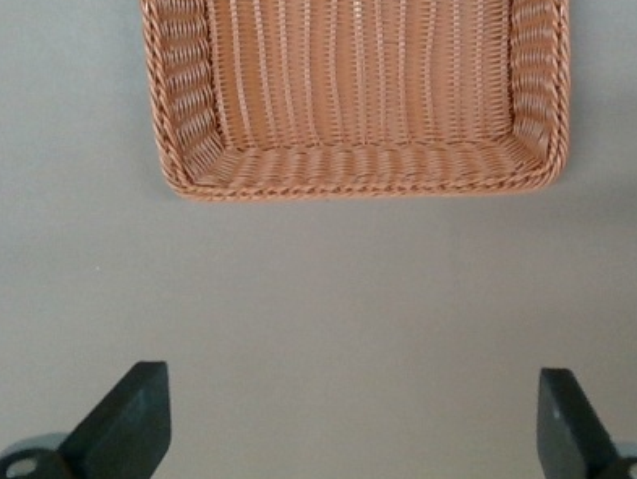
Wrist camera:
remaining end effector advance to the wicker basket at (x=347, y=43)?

16 inches

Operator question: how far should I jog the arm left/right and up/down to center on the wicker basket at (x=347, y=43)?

left by 1 inch, up by 5 inches

